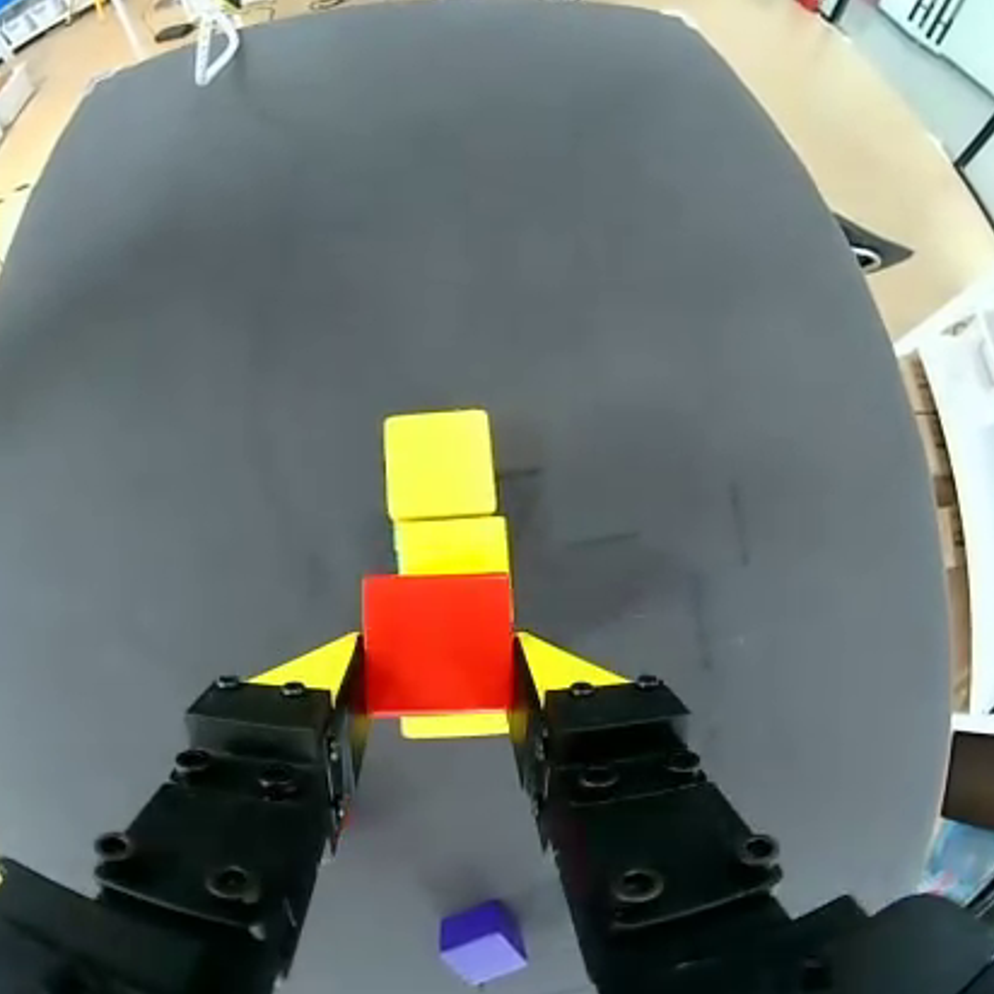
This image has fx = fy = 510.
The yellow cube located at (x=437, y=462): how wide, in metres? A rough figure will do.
My estimate is 0.03 metres.

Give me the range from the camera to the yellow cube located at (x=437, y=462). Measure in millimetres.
142 millimetres or so.

